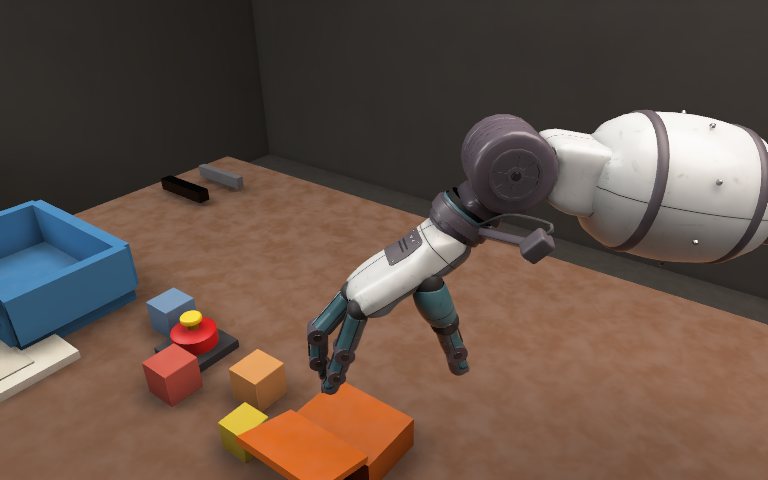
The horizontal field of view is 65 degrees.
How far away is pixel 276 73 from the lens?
153.85 inches

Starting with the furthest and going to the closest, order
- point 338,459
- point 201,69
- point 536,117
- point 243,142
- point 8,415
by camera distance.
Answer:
point 243,142 > point 201,69 > point 536,117 > point 8,415 > point 338,459

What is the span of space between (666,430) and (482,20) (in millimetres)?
2424

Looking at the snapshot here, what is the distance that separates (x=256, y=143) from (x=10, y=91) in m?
1.58

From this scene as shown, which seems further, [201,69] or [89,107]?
[201,69]

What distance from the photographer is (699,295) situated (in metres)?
2.65

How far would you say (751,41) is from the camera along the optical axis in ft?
7.46

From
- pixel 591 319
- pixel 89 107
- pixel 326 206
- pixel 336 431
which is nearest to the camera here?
pixel 336 431

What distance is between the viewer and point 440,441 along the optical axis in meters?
0.86

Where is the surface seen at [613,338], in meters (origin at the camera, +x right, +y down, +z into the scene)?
(0.400, 0.172, 1.054)

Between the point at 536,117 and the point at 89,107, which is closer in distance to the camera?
the point at 536,117

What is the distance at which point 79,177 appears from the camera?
10.562 feet

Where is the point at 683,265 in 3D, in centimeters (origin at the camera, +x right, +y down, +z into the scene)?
(137.4, 11.7, 277.3)

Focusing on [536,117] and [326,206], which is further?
[536,117]

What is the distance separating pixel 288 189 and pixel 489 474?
1.03 metres

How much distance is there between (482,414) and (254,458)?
1.102 ft

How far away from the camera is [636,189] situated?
530mm

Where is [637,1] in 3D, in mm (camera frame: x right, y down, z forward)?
(1030, -969, 2455)

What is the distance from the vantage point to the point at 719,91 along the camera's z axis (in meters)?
2.40

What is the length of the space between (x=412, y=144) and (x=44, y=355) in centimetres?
265.1

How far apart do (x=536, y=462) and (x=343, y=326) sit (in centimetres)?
39.2

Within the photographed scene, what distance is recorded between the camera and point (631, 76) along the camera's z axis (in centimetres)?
258.4

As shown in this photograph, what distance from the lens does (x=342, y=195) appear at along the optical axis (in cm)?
160.0
